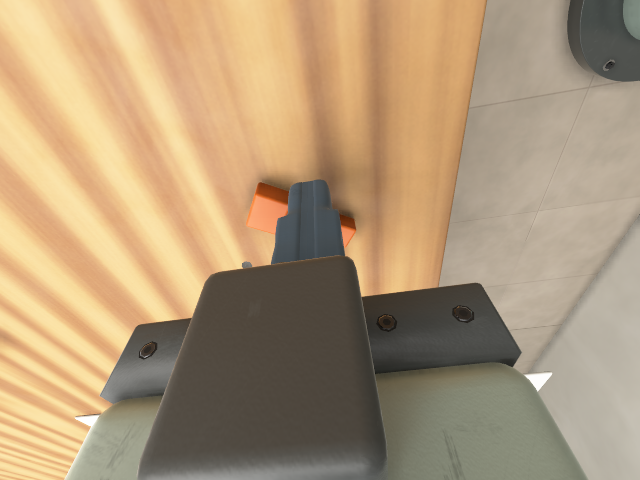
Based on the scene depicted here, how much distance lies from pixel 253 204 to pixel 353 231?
0.065 m

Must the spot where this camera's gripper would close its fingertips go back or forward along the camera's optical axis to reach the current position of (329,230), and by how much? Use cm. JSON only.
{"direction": "back", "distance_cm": 4.4}

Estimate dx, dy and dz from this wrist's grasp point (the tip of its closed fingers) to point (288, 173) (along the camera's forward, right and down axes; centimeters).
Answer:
(1.4, -1.5, -2.0)

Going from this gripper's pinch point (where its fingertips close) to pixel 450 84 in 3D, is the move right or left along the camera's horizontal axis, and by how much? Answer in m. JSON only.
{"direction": "right", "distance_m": 0.070}

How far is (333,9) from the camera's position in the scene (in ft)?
0.399

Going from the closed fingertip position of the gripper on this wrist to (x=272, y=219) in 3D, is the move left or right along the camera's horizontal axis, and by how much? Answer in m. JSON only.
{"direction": "left", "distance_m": 0.025}

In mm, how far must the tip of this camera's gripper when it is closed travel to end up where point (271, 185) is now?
35

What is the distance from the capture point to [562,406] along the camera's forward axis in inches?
69.45

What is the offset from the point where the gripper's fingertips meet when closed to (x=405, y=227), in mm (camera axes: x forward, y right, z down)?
(44, 65, 12)

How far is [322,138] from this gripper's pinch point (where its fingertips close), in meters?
0.037

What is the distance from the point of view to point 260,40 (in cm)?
12.8

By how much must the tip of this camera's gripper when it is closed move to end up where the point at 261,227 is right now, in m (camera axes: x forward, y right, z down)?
(0.020, -0.033, 0.013)

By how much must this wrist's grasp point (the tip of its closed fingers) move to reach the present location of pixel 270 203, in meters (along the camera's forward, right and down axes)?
(0.009, -0.025, -0.001)

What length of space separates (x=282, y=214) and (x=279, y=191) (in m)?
0.015

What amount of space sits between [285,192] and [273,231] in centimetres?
2.6

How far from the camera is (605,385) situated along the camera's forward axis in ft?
4.680

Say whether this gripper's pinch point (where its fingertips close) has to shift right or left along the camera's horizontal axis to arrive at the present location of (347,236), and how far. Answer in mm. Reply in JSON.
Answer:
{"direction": "right", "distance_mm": 22}

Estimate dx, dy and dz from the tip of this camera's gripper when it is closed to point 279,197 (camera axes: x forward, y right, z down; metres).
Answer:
(0.012, -0.020, -0.005)

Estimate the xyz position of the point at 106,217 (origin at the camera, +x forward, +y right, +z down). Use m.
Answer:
(0.189, -0.142, -0.015)

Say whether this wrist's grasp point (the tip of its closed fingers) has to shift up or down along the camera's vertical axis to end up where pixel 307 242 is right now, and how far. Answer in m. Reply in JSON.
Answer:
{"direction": "down", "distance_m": 0.022}
